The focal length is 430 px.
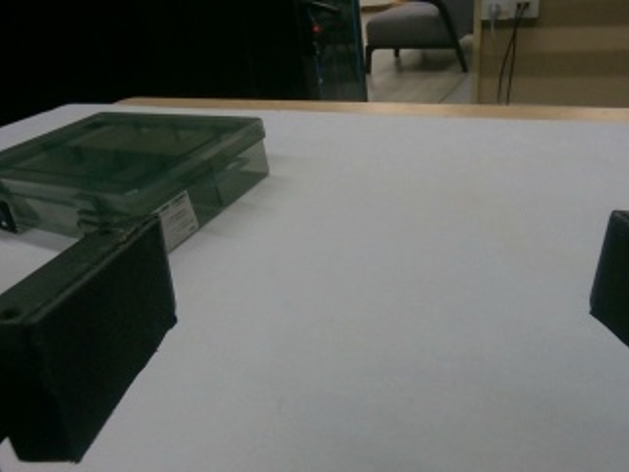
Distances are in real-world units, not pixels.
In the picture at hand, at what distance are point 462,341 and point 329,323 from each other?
0.203 feet

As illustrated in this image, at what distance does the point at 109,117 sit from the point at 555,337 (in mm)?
412

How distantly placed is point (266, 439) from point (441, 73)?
3454 mm

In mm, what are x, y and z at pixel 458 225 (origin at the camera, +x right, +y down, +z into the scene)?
(88, -7, 253)

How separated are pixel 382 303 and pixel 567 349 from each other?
3.25 inches

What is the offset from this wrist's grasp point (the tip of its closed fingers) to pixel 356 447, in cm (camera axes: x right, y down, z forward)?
(-0.4, 6.8, 3.8)

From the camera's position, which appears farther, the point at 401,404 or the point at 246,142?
the point at 246,142

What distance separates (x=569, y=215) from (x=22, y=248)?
367mm

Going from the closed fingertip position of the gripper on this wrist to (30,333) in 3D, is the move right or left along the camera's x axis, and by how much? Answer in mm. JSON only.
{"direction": "left", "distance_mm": 55}

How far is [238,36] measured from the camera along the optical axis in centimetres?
149.5

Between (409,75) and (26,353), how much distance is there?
3.573 m

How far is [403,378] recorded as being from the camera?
0.555 feet

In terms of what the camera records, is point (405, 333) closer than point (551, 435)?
No

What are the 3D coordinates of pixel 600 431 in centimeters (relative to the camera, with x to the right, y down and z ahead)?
(9.6, 6.6, 13.5)

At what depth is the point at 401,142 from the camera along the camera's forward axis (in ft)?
1.243

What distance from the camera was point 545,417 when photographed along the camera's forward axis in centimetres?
14.3

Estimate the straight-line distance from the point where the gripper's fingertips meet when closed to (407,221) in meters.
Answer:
0.163

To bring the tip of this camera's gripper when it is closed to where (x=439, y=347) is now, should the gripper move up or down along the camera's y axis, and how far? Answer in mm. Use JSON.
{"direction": "down", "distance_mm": 41}

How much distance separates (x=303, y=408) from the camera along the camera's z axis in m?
0.167

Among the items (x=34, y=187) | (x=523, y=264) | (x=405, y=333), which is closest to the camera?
(x=405, y=333)

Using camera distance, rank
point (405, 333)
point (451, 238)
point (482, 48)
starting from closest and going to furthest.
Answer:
point (405, 333)
point (451, 238)
point (482, 48)

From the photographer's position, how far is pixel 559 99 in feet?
4.423

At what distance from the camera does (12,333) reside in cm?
5.8

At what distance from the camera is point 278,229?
11.34 inches

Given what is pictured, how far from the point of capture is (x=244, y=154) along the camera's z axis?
1.072ft

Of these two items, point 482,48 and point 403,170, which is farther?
point 482,48

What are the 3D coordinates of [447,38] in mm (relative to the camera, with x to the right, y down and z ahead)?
(1011, -1505, 3166)
